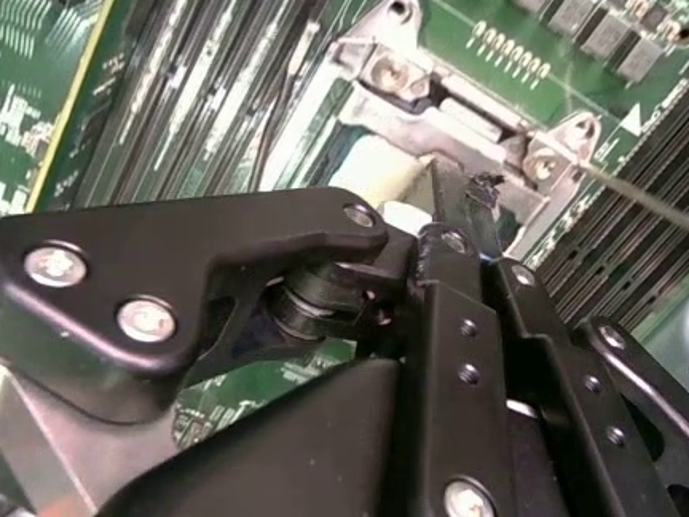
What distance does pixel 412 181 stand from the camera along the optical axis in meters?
0.16

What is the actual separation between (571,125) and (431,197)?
0.04 metres

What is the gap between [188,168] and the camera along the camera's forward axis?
0.17 meters

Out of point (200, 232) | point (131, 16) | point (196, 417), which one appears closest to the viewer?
point (200, 232)

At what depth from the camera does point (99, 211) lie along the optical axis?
8.2cm

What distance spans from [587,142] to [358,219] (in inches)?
3.05

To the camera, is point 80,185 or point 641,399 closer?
point 641,399

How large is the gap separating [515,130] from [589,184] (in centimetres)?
3.0

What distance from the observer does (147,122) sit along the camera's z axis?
16.1 centimetres

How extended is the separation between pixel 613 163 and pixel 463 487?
0.409 ft

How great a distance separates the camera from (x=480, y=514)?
0.204 feet

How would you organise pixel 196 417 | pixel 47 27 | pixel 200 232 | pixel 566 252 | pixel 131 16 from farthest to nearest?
pixel 196 417
pixel 566 252
pixel 47 27
pixel 131 16
pixel 200 232

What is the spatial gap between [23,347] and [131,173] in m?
0.11

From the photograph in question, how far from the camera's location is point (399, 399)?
0.261ft

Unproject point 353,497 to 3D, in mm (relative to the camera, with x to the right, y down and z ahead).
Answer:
(1, 25, 66)

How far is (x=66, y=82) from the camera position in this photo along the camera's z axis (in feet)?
0.52

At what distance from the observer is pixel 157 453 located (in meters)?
0.07

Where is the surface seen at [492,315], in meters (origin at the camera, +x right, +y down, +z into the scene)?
(0.023, 0.009, 0.098)

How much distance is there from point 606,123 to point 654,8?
3.0 centimetres

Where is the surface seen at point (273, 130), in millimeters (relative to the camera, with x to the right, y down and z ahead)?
(-18, -33, 161)

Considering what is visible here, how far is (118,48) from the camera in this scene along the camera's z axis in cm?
13.7

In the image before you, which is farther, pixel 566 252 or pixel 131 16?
pixel 566 252

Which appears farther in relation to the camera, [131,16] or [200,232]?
[131,16]
